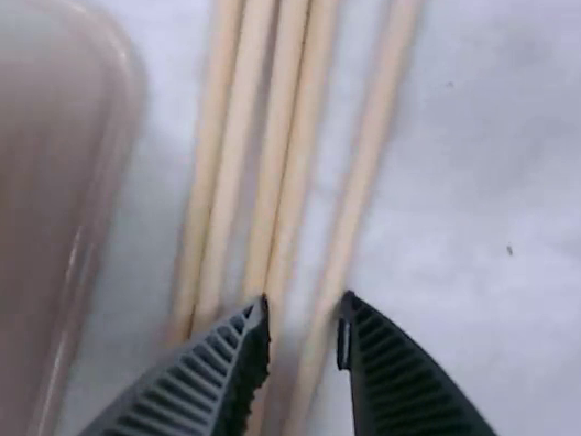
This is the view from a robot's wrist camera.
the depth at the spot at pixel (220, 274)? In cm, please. 12.7
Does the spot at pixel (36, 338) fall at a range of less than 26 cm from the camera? yes
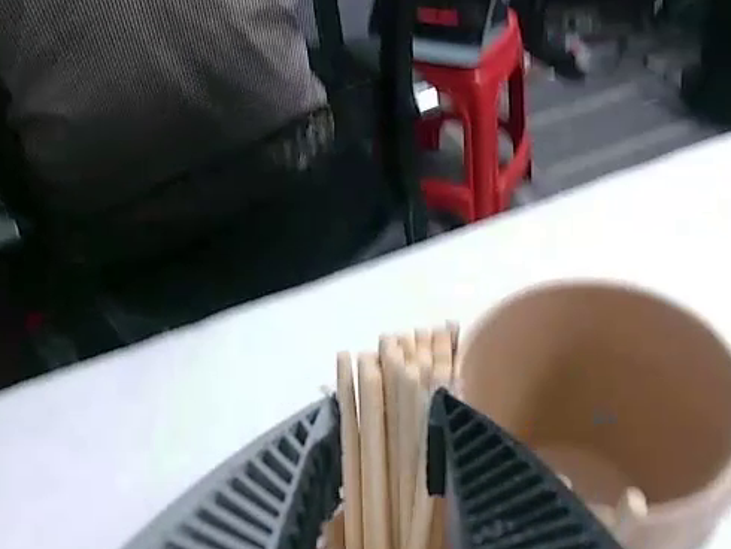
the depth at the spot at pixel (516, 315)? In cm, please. 20.6
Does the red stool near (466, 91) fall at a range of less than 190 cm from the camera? yes
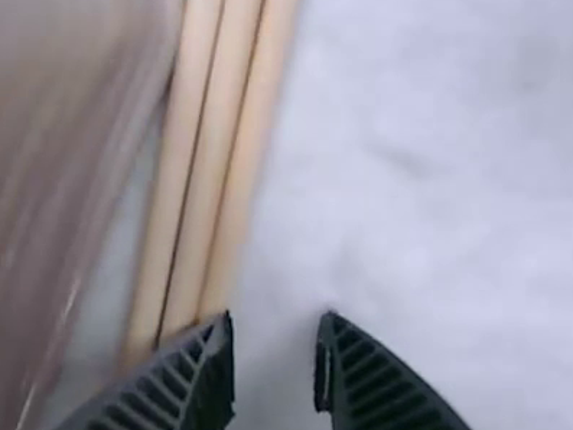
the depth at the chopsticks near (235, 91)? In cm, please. 11.1
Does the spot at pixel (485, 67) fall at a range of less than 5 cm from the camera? no
